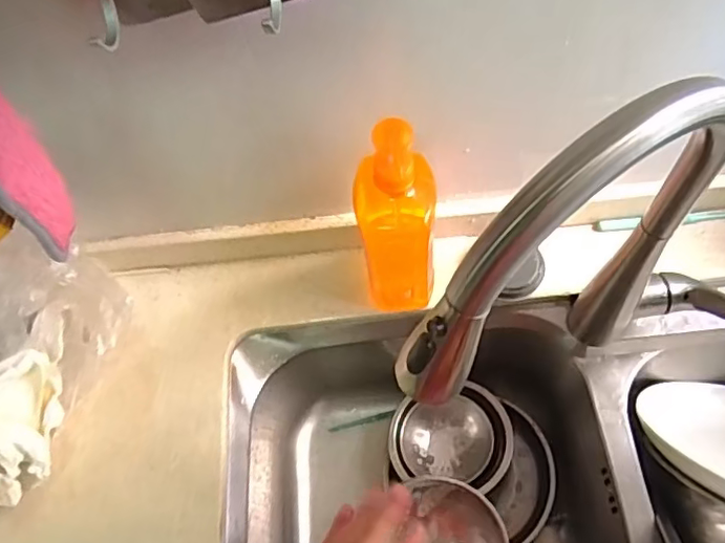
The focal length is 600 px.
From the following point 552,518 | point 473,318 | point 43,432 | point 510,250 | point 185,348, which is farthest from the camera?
point 552,518

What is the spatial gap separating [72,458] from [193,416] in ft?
0.406

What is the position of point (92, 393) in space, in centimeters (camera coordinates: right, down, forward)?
(-27.9, 12.7, 64.0)

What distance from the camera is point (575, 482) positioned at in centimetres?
73.3

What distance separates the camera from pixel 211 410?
0.630 metres

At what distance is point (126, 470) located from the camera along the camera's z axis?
607mm

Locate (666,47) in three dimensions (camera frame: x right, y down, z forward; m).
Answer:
(0.348, -0.256, 0.669)

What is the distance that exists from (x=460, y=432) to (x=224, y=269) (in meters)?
0.372

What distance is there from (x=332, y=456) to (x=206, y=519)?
0.242m

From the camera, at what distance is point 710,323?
646 mm

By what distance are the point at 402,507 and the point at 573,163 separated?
0.954ft

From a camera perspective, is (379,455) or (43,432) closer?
(43,432)

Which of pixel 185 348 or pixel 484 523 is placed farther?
pixel 185 348

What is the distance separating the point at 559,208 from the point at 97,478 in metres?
0.529

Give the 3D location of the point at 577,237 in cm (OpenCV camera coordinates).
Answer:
(25.8, -4.1, 70.7)

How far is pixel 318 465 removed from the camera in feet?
2.590

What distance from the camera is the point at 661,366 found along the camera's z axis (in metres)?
0.719

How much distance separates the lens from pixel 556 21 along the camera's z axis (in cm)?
68.0

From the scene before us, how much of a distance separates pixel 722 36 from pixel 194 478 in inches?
28.65

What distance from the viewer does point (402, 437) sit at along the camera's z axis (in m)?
0.768

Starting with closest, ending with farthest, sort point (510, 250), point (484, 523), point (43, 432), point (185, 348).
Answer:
point (510, 250), point (484, 523), point (43, 432), point (185, 348)

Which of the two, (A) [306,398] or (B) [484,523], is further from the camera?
(A) [306,398]

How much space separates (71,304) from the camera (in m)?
0.635
